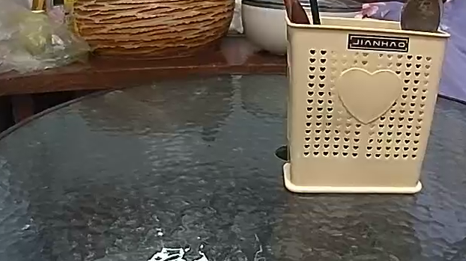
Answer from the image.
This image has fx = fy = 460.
The cream perforated utensil holder at <365, 112> has a width of 5.3 inches.
